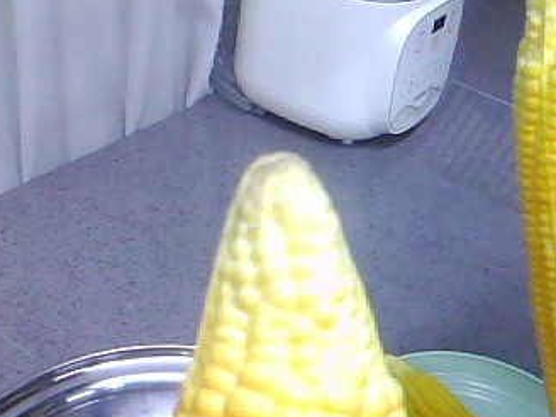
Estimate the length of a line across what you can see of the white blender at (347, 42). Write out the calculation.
Real size: about 23.1 cm
Edges: (238, 42), (455, 42)
Apparent size = 455 - 238 = 217 px
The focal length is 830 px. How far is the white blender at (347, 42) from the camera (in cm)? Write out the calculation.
Distance = focal length * real size / apparent size = 830 * 23.1 / 217 = 88.4 cm
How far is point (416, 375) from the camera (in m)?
0.560
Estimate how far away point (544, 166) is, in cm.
27.1
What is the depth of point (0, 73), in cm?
71.3
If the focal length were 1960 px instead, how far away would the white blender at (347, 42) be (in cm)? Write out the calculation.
Distance = focal length * real size / apparent size = 1960 * 23.1 / 217 = 208.6 cm
